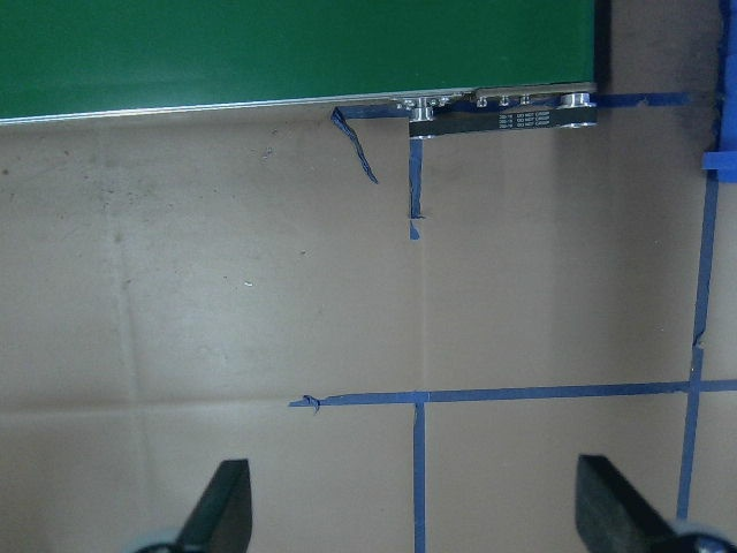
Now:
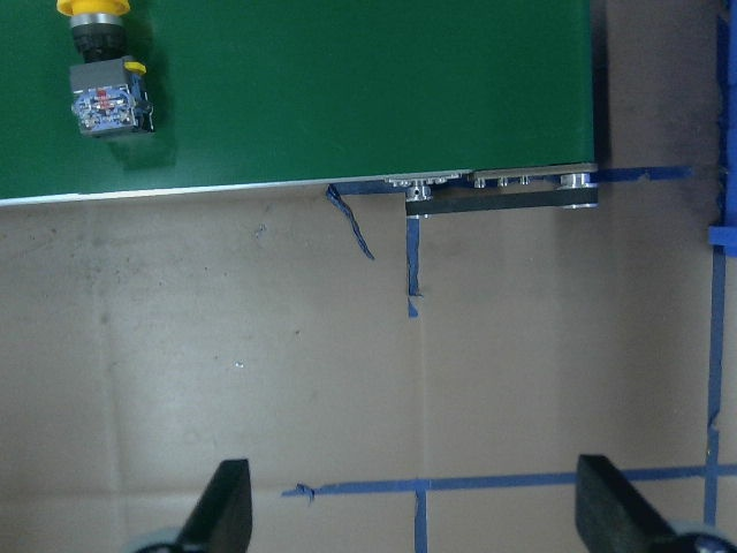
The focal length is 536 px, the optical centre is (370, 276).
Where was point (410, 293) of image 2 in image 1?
[412, 215]
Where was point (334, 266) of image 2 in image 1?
[339, 189]
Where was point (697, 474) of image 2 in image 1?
[680, 389]
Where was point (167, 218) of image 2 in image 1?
[177, 140]
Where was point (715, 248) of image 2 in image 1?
[709, 173]
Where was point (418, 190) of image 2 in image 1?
[422, 111]
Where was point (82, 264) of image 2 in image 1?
[95, 185]
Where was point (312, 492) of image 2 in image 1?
[318, 403]
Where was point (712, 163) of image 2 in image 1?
[710, 89]
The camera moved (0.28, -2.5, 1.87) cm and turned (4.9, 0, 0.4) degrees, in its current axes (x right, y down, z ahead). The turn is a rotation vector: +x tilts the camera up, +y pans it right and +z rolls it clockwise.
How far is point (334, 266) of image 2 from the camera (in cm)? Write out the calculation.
Same point in image 1: (339, 189)
Lens distortion: small
Without the rotation = (339, 189) rotated by (-4.9, 0, -0.4) degrees = (339, 236)
Shift in y = 236 - 266 = -30 px
Pixels from centre = 236 - 276 = -40 px
Depth = (focal length * move down - pixels from centre * move ahead) / shift = (536 * (-2.5) - (-40) * 1.87) / (-30) = (-1340 - (-74.8)) / (-30) = -1265.2 / (-30) = 42.2 cm
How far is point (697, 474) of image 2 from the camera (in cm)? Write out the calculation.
Same point in image 1: (680, 389)
Lens distortion: small
Without the rotation = (680, 389) rotated by (-4.9, 0, -0.4) degrees = (688, 436)
Shift in y = 436 - 474 = -38 px
Pixels from centre = 436 - 276 = 160 px
Depth = (focal length * move down - pixels from centre * move ahead) / shift = (536 * (-2.5) - 160 * 1.87) / (-38) = (-1340 - 299.2) / (-38) = -1639.2 / (-38) = 43.1 cm
